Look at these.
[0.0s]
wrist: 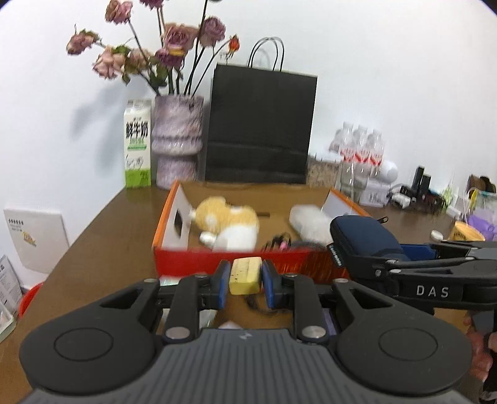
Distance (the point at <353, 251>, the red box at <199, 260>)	16cm
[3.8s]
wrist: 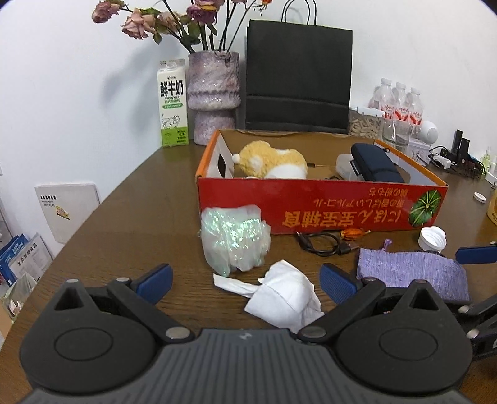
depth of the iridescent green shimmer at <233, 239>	18cm
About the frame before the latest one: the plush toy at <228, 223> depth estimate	35cm
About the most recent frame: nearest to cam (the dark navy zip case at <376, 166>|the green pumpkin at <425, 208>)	the green pumpkin
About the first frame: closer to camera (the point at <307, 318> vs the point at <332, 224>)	the point at <307, 318>
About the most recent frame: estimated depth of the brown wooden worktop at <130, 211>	31cm
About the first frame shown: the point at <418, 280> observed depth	11cm
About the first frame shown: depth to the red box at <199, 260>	24cm
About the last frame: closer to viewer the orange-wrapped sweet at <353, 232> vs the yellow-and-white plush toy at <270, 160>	the orange-wrapped sweet
